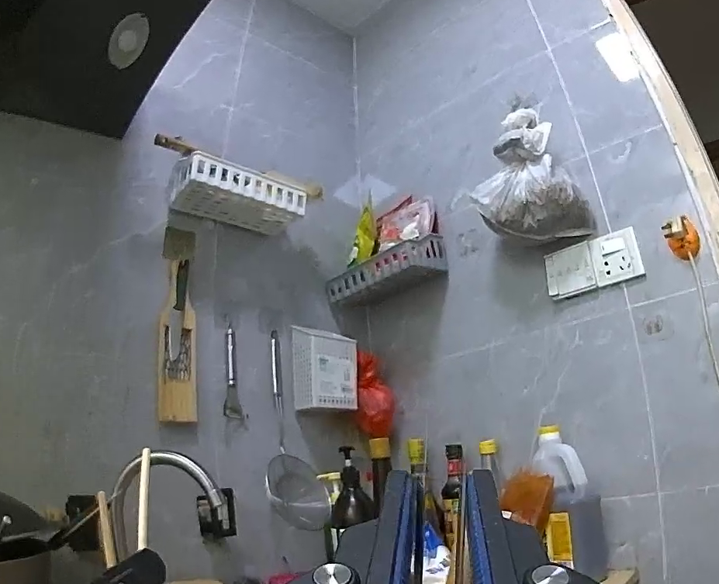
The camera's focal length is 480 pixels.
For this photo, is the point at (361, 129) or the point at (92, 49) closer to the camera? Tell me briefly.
Looks like the point at (92, 49).
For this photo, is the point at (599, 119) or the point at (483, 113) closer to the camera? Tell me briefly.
Looks like the point at (599, 119).
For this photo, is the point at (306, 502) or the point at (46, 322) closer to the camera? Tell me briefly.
Looks like the point at (46, 322).
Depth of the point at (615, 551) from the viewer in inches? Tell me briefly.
Close to 22.9 in.
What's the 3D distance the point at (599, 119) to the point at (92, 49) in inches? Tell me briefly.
roughly 34.8 in
